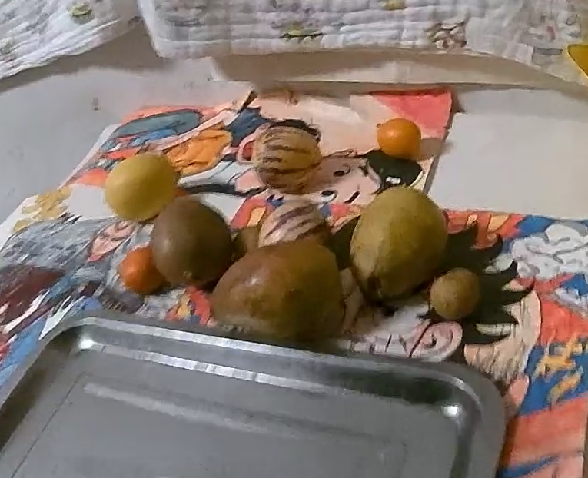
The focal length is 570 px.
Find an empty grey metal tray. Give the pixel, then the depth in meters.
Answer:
(227,425), 0.294 meters

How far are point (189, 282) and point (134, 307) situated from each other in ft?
0.16

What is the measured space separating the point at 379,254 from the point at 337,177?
15.8cm

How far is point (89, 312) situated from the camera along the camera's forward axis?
15.16 inches

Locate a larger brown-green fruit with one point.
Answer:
(397, 242)

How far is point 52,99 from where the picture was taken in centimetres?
68.7

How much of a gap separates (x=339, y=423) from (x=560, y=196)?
0.23m

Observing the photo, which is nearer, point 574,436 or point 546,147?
point 574,436

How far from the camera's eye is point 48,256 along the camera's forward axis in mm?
460

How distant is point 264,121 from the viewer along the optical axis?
0.55 m

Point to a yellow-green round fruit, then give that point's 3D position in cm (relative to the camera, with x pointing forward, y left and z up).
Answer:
(140, 184), at (44.8, 12.2, 4.6)

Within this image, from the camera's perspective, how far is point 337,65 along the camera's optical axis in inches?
19.68

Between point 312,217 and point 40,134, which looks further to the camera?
point 40,134

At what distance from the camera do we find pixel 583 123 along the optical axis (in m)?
0.43

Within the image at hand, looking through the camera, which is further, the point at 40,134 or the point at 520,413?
the point at 40,134

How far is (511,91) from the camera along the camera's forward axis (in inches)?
18.31

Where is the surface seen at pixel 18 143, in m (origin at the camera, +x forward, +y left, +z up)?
(0.772, 0.403, 0.153)

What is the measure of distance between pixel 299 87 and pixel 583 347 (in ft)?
1.24

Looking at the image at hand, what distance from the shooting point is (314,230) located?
0.34 m

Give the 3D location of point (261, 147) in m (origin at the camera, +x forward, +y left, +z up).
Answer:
(0.432, 0.025, 0.070)

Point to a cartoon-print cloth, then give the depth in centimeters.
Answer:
(549, 310), 29.4 centimeters
